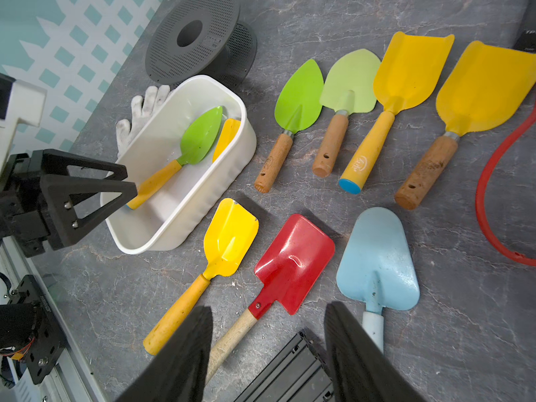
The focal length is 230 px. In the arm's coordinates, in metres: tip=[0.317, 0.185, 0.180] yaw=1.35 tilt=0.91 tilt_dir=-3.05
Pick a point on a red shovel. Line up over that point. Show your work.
Red shovel: at (300, 252)
Spot straight below the gripper: (326, 306)
Gap right in the picture ≈ -0.024 m
Gap up in the picture ≈ 0.054 m
Picture right, in the arm's axes = (cos(yaw), sin(yaw)) = (cos(1.35), sin(1.35)) = (0.219, 0.976)
Picture up, in the arm's axes = (-sin(yaw), cos(yaw)) = (-0.976, 0.219)
Move = gap right × picture right + gap up × picture up = -0.024 × (0.219, 0.976) + 0.054 × (-0.976, 0.219) = (-0.058, -0.012) m
New position = tip + move = (0.317, 0.185) + (-0.058, -0.012) = (0.259, 0.173) m
Distance to move = √((-0.058)² + (-0.012)²) = 0.059 m
Lined up before the move (within 0.02 m)? 0.059 ≥ 0.02, so no
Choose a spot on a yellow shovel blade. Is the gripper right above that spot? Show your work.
Yellow shovel blade: at (494, 74)
Spot straight below the gripper: (326, 306)
Gap right in the picture ≈ 0.194 m
Gap up in the picture ≈ 0.211 m
Picture right, in the arm's axes = (cos(yaw), sin(yaw)) = (cos(1.35), sin(1.35)) = (0.219, 0.976)
Picture up, in the arm's axes = (-sin(yaw), cos(yaw)) = (-0.976, 0.219)
Move = gap right × picture right + gap up × picture up = 0.194 × (0.219, 0.976) + 0.211 × (-0.976, 0.219) = (-0.163, 0.236) m
New position = tip + move = (0.317, 0.185) + (-0.163, 0.236) = (0.154, 0.421) m
Distance to move = √((-0.163)² + 0.236²) = 0.287 m
Lined up (within 0.02 m)? 0.287 ≥ 0.02, so no
